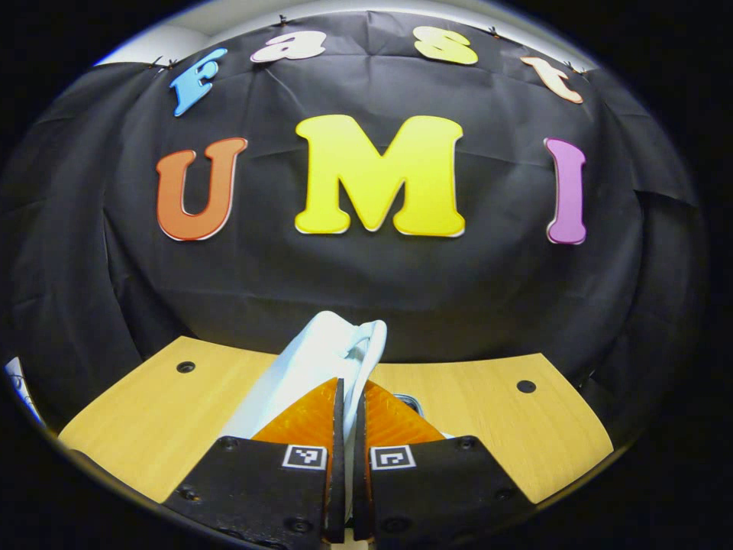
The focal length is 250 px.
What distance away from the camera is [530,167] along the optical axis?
40.1 centimetres

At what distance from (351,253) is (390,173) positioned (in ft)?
0.65

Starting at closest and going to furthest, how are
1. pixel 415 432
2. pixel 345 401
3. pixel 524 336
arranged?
1. pixel 415 432
2. pixel 345 401
3. pixel 524 336

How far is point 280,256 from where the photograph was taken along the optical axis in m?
0.49

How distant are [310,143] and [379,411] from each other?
519 mm

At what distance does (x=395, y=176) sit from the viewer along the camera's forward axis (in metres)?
0.44

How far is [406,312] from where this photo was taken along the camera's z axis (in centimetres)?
51.2

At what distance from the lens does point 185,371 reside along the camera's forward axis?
433 mm

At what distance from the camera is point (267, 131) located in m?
0.43

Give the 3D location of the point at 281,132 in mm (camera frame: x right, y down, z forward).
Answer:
(-177, -356, 428)

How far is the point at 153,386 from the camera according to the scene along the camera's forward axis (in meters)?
0.34

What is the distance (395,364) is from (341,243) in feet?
1.15

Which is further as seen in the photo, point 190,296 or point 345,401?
point 190,296

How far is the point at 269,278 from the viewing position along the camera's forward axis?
0.51 metres

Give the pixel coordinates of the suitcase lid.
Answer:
(295, 370)

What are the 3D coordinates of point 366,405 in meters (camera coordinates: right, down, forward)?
(0.001, 0.075, 0.109)

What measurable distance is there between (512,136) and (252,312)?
77.3 centimetres
